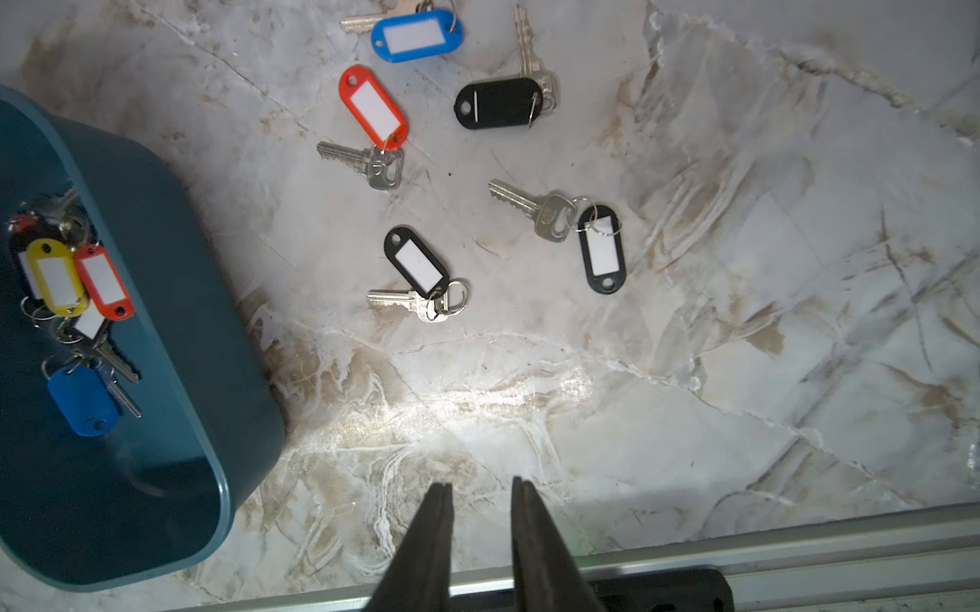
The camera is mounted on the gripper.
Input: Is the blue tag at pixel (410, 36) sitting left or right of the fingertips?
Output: left
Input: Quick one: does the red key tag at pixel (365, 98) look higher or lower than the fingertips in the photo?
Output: higher
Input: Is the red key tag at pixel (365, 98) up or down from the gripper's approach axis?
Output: up
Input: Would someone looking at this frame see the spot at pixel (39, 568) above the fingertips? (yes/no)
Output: no
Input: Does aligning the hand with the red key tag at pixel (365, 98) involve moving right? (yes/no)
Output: no
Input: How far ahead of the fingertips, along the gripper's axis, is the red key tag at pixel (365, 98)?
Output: 16 centimeters
